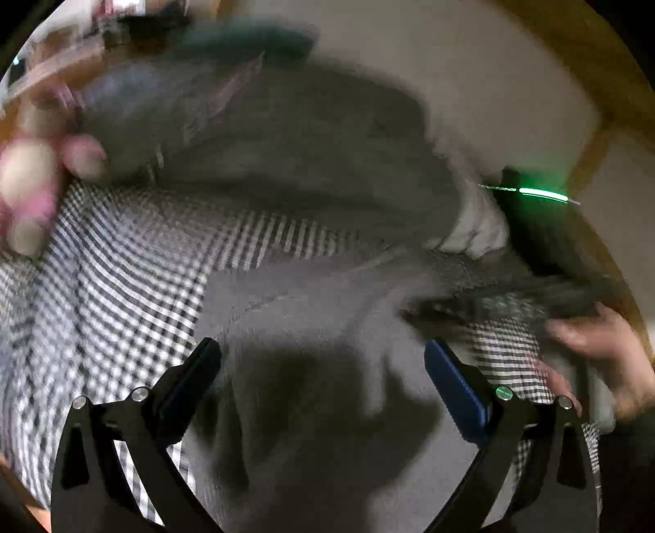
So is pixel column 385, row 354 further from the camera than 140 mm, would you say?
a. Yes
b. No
a
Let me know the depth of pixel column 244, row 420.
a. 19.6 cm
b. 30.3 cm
a
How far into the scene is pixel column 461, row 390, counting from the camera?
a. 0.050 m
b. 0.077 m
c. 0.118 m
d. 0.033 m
b
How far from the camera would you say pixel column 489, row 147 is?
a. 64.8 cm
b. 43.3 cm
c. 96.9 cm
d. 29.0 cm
c
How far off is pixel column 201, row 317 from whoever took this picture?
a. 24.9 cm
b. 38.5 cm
a
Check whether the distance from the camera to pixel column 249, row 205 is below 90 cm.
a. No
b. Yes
b
